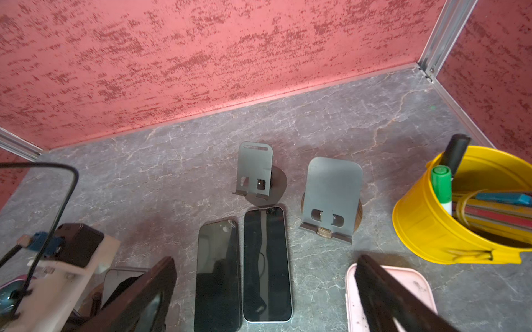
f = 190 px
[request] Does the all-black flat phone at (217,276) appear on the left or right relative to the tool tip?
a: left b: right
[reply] a
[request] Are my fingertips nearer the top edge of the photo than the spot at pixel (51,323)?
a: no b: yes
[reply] b
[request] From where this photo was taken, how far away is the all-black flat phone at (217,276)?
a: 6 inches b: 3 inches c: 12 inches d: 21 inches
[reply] c
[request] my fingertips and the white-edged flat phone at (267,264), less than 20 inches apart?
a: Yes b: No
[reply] a
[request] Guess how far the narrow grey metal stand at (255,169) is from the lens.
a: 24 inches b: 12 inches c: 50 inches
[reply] b
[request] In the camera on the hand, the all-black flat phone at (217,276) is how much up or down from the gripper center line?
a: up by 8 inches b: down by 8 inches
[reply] b
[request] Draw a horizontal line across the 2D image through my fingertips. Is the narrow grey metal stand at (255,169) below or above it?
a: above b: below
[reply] a
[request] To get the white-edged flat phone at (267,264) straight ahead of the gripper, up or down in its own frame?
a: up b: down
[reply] b
